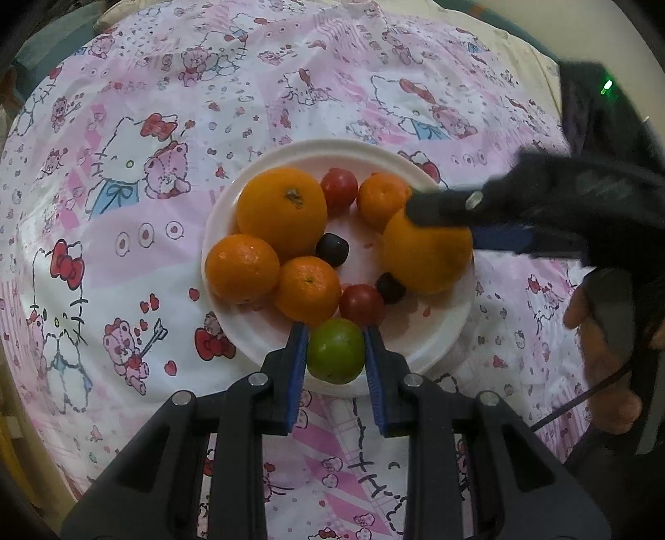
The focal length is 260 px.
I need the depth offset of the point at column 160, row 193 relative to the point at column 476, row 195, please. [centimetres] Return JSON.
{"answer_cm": 6.8}
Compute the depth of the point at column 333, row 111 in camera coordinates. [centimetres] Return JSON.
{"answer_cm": 23.9}
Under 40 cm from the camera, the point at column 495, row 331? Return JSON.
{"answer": true}
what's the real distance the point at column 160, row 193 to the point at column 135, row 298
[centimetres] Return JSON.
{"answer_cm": 8.5}
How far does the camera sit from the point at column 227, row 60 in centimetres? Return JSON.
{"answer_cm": 23.9}
